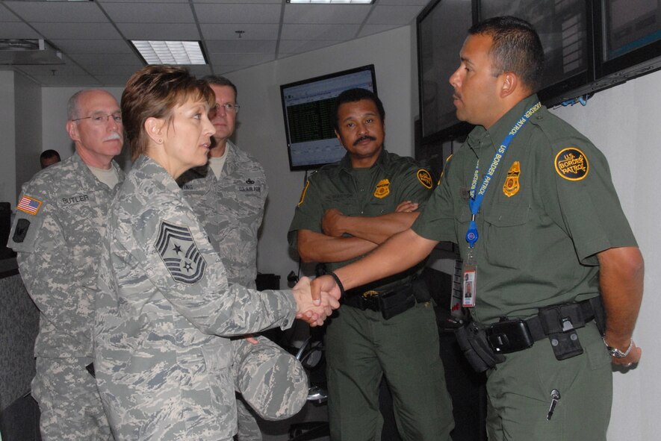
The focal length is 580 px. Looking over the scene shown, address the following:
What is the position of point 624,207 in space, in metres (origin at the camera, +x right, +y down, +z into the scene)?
(0.96, -0.04, 1.92)

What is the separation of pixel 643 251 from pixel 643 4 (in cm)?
73

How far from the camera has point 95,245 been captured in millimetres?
2277

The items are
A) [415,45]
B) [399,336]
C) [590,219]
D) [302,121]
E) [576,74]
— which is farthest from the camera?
[302,121]

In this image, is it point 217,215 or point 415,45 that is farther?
point 415,45

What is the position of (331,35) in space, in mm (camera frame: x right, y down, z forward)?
(7, -1719, 5430)

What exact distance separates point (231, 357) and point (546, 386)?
801 millimetres

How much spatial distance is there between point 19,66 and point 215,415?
648 centimetres

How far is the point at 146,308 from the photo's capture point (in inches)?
55.5

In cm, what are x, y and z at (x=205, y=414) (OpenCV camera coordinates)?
(-30, 47, 142)

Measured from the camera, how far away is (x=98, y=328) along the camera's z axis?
4.84 ft

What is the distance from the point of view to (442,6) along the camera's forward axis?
3.32m

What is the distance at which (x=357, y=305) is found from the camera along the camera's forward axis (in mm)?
2412

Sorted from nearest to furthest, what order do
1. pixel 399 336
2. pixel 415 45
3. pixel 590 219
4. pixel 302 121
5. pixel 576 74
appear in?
pixel 590 219 → pixel 576 74 → pixel 399 336 → pixel 415 45 → pixel 302 121

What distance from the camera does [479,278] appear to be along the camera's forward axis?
1570 mm

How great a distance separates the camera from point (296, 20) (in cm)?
501

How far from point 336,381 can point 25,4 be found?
3930 mm

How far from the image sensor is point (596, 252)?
132 cm

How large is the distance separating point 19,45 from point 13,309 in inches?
149

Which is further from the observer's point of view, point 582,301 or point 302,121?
point 302,121

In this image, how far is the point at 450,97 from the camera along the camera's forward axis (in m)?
3.20

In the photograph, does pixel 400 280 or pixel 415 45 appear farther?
pixel 415 45

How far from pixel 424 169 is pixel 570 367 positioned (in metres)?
1.32
